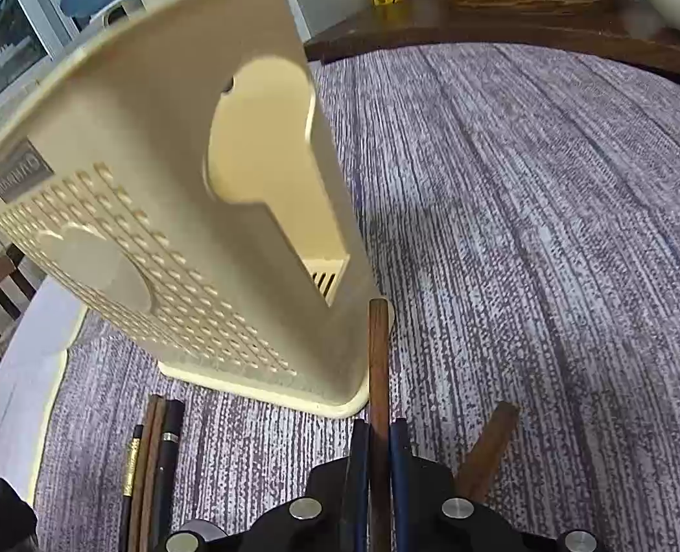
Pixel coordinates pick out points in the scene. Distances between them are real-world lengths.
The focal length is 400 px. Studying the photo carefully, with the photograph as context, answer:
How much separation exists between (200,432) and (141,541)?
6.5 cm

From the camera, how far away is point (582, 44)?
400mm

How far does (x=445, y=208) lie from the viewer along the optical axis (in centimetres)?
22.0

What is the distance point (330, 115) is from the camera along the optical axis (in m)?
0.357

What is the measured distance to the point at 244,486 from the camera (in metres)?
0.152

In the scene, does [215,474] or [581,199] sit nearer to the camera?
[215,474]

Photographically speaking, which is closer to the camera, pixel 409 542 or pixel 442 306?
pixel 409 542

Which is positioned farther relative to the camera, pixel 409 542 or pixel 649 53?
pixel 649 53

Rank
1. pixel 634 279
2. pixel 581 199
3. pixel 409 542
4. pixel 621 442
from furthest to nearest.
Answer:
pixel 581 199, pixel 634 279, pixel 621 442, pixel 409 542

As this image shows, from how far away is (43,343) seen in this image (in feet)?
0.970

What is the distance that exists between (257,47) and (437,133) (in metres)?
0.222

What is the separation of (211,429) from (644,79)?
1.505 ft

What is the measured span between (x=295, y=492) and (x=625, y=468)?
130 millimetres

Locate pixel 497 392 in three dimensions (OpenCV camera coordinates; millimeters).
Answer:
(62, 45, 144)

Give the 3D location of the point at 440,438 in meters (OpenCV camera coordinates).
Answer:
(0.038, 0.061, 0.139)

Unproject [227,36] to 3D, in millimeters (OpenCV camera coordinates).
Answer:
(-25, -52, 72)

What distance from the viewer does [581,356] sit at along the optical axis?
0.458 feet

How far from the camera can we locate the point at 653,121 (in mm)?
226

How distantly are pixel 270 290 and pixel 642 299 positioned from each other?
0.528 ft

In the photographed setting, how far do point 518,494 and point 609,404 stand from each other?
51 mm

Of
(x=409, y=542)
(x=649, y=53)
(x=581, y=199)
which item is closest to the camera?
(x=409, y=542)

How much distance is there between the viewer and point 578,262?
0.169m

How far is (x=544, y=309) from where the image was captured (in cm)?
16.0
